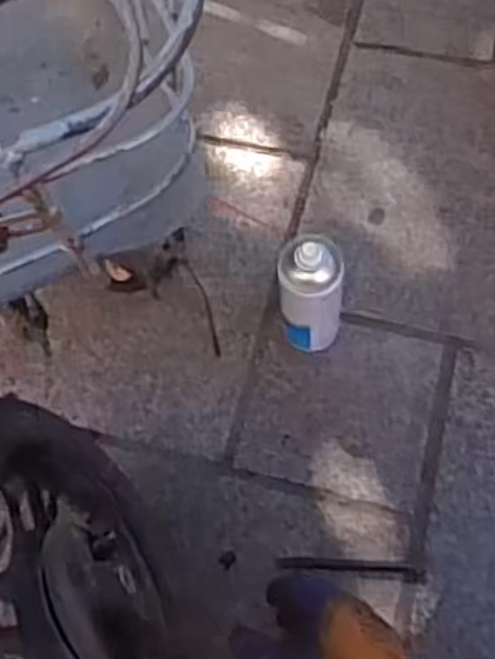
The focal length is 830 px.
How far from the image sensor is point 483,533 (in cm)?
86.0

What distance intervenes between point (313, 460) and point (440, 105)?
0.50 metres

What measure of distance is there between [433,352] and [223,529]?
302 mm

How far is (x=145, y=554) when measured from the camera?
2.615 ft

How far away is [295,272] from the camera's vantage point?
811 millimetres

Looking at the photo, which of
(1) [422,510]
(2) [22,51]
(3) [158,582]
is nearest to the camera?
(2) [22,51]

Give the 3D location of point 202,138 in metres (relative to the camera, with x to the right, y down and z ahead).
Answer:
(-0.060, -0.252, 1.078)

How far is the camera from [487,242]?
0.99 m

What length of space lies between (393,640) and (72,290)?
0.54 meters

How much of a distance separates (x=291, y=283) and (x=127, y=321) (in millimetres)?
249

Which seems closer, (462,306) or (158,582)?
(158,582)

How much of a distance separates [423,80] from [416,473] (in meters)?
0.53

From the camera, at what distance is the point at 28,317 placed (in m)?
0.79

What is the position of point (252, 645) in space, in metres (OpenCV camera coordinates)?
(0.004, 0.272, 0.746)

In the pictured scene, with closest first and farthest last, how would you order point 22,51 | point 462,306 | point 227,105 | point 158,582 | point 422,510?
point 22,51
point 158,582
point 422,510
point 462,306
point 227,105

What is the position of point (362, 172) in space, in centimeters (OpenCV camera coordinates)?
(14.7, -20.1, 104.3)

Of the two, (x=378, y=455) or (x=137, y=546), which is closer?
(x=137, y=546)

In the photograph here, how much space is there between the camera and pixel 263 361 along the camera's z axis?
0.95 meters

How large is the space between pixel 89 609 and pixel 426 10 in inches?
35.73

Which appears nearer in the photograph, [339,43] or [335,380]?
[335,380]

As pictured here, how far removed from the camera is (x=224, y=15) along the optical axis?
114.5cm

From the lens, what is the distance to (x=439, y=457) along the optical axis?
0.89 m

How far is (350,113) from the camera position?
42.70 inches
